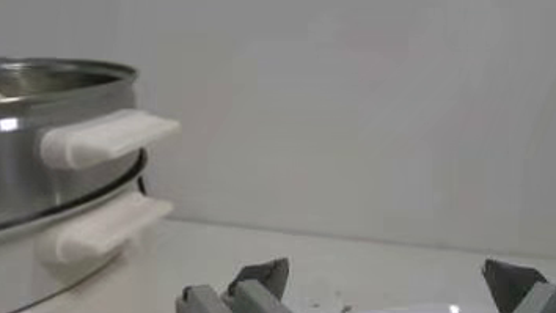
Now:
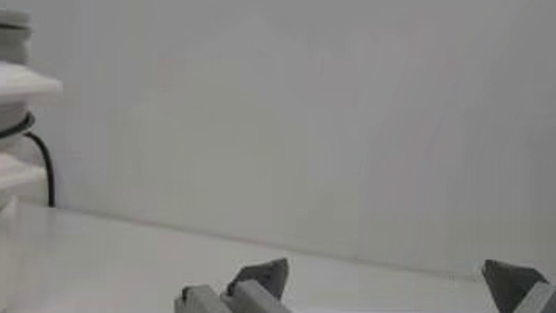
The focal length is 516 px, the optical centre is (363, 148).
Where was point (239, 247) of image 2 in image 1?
[326, 244]
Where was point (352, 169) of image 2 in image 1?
[429, 163]
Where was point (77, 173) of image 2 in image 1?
[166, 184]
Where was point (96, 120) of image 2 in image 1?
[180, 133]
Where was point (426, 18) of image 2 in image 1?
[495, 11]
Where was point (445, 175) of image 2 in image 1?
[521, 163]
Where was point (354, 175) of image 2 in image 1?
[431, 169]
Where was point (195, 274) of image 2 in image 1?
[294, 275]
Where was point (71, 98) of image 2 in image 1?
[154, 114]
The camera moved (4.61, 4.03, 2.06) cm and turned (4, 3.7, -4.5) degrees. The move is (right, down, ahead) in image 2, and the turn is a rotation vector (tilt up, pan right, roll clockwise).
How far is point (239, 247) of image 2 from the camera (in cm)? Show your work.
Match in image 1: (326, 244)
Lens distortion: small
Corrected for the turn = (326, 244) rotated by (-4, -3.7, 4.5) degrees = (282, 278)
Parallax in x = 282 - 239 = 43 px
Pixels from centre = 282 - 363 = -81 px
Depth = (focal length * move right - pixels from centre * move ahead) / parallax = (516 * 4.61 - (-81) * 2.06) / 43 = (2378.76 - (-166.86)) / 43 = 2545.62 / 43 = 59.2 cm
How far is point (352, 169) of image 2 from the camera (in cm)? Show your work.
Match in image 1: (429, 163)
Lens distortion: small
Corrected for the turn = (429, 163) rotated by (-4, -3.7, 4.5) degrees = (393, 203)
Parallax in x = 393 - 352 = 41 px
Pixels from centre = 393 - 363 = 30 px
Depth = (focal length * move right - pixels from centre * move ahead) / parallax = (516 * 4.61 - 30 * 2.06) / 41 = (2378.76 - 61.8) / 41 = 2316.96 / 41 = 56.5 cm
